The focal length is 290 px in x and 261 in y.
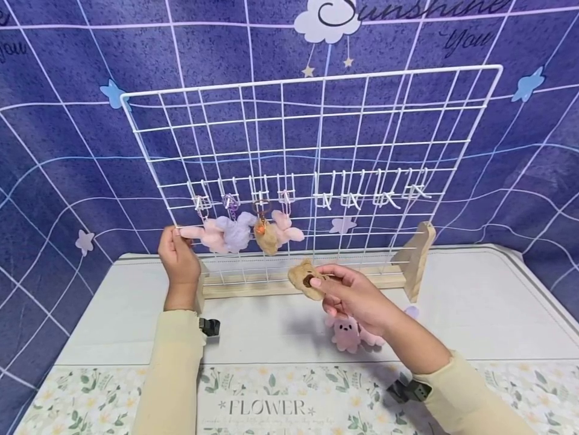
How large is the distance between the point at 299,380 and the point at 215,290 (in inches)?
10.18

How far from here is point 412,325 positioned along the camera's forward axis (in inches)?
15.54

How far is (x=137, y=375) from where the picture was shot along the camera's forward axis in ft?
1.661

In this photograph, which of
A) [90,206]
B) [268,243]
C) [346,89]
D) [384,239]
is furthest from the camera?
[384,239]

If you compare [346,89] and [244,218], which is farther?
[244,218]

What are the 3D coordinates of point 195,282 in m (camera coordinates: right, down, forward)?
(-0.167, 0.128, 0.497)

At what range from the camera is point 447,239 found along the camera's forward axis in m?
0.742

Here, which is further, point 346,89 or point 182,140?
point 182,140

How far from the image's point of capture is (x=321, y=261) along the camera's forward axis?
0.738 m

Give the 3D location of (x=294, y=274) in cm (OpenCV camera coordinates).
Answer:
(0.6, 9.7, 44.3)

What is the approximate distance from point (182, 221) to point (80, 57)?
386mm

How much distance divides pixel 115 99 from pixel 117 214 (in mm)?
306

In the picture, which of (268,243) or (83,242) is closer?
(268,243)

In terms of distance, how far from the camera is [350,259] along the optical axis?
30.07 inches

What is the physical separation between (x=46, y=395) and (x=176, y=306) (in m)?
0.305

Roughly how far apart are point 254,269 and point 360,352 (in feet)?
0.892

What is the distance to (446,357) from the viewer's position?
0.384 m

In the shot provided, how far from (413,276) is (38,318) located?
2.311 feet

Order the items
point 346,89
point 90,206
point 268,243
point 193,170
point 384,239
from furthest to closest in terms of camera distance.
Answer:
point 384,239
point 90,206
point 193,170
point 268,243
point 346,89

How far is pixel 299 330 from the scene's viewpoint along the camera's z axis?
57.2 cm

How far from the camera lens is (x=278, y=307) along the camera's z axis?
61.3cm

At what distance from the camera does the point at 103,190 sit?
1.878 ft

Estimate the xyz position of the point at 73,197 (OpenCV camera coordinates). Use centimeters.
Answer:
(-45.4, -4.7, 56.8)
